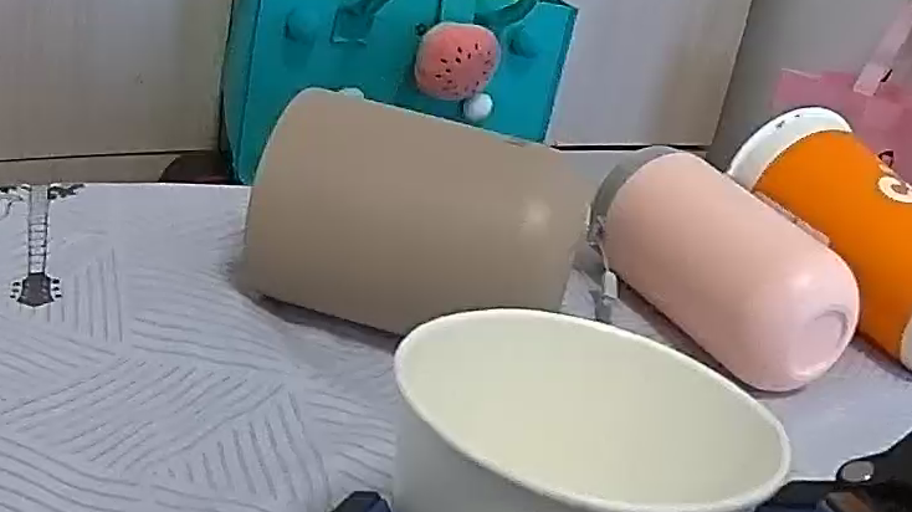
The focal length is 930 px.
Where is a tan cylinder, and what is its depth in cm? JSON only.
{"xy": [393, 219], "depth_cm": 28.4}
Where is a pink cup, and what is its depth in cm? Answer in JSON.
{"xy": [717, 259], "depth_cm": 34.3}
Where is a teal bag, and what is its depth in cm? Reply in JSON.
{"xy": [337, 11], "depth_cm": 69.5}
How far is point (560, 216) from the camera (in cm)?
29.6
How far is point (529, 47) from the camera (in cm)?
80.1
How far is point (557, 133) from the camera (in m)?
1.144
